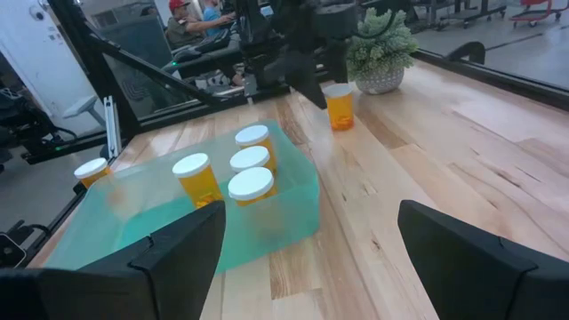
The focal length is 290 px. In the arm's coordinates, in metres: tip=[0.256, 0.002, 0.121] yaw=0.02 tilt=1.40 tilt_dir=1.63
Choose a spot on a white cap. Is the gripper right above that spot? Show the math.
White cap: pixel (252, 182)
Going straight down, the gripper lands: below the picture
Gap right in the picture ≈ -0.060 m
Gap up in the picture ≈ 0.138 m
Picture right, in the arm's axes = (cos(yaw), sin(yaw)) = (cos(0.02), sin(0.02)) = (1.000, 0.020)
Picture up, in the arm's axes = (-sin(yaw), cos(yaw)) = (-0.020, 1.000)
Move = gap right × picture right + gap up × picture up = -0.060 × (1.000, 0.020) + 0.138 × (-0.020, 1.000) = (-0.063, 0.137) m
Goal = tip + move = (0.256, 0.002) + (-0.063, 0.137) = (0.193, 0.139) m
Length of the move = √((-0.063)² + 0.137²) = 0.151 m
Lined up (within 0.02 m)? 0.151 ≥ 0.02, so no
